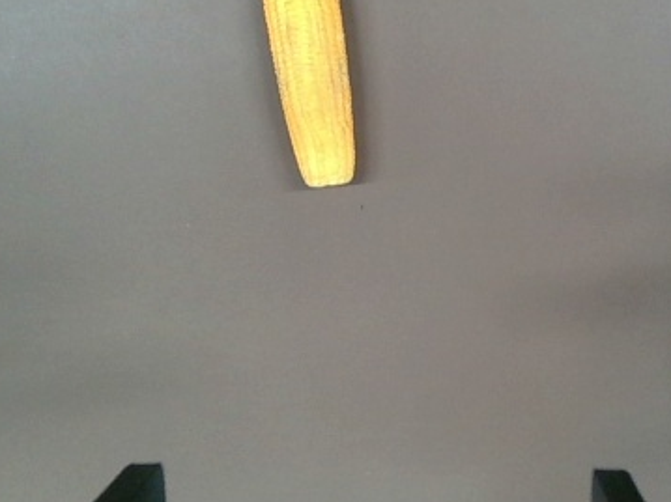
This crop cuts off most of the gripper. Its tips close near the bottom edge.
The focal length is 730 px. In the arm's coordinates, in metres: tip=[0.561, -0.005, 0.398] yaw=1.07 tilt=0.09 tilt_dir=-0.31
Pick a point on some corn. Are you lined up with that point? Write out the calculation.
Corn: pixel (301, 0)
Going straight down, the gripper lands at: (404, 195)
Gap right in the image ≈ -0.066 m
Gap up in the image ≈ 0.141 m
Image right, in the arm's axes = (cos(yaw), sin(yaw)) = (cos(1.07), sin(1.07)) = (0.480, 0.877)
Image up, in the arm's axes = (-sin(yaw), cos(yaw)) = (-0.877, 0.480)
Move = gap right × image right + gap up × image up = -0.066 × (0.480, 0.877) + 0.141 × (-0.877, 0.480) = (-0.155, 0.010) m
New position = tip + move = (0.561, -0.005) + (-0.155, 0.010) = (0.406, 0.005) m
Distance to move = √((-0.155)² + 0.010²) = 0.155 m
Lined up (within 0.02 m)? 0.155 ≥ 0.02, so no
